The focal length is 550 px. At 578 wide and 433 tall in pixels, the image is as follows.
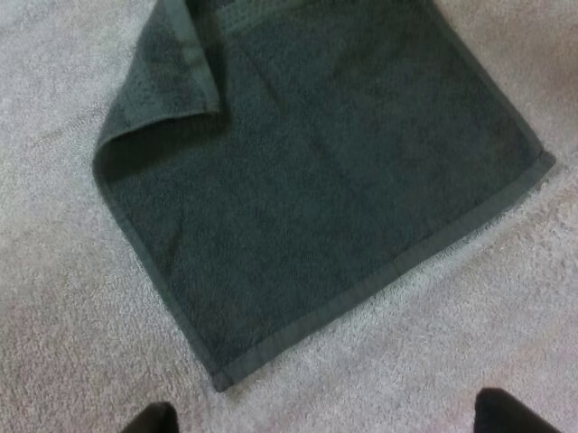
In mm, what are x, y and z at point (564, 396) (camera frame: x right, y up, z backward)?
(173, -112, -363)

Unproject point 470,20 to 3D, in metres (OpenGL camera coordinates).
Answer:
(0.127, 0.153, -0.412)

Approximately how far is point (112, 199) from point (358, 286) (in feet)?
0.546

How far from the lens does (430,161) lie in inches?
15.09

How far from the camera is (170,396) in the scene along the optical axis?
33.0 cm

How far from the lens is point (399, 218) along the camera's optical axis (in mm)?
372

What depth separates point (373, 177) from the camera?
37.6 centimetres

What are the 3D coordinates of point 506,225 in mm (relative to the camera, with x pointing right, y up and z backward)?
(142, 1, -382)

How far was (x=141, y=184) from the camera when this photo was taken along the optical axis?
35.4cm

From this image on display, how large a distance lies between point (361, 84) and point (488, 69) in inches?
3.80

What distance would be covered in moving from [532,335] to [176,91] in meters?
0.288

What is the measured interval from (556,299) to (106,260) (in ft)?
0.976

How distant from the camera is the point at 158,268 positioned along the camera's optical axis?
0.344m

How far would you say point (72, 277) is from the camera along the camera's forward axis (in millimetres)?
336

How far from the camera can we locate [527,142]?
1.303 feet

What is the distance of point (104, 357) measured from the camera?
330 mm

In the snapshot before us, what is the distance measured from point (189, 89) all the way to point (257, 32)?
65 millimetres

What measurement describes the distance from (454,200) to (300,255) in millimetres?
115
